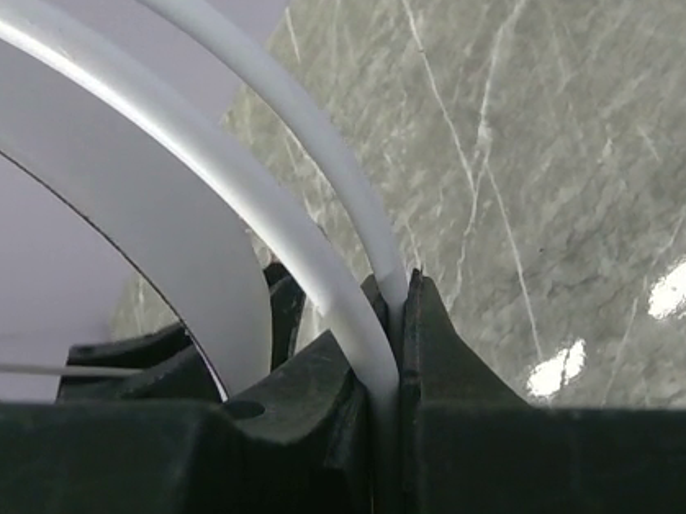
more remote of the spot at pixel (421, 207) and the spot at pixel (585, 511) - The spot at pixel (421, 207)
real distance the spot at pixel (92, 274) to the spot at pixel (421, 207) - 23.2 in
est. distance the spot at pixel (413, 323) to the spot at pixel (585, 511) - 3.2 in
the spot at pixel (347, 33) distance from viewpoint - 23.3 in
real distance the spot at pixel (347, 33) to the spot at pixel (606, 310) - 13.6 in
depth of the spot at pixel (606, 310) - 16.5 in
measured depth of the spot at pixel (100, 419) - 1.4 in
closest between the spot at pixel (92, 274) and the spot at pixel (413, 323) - The spot at pixel (413, 323)
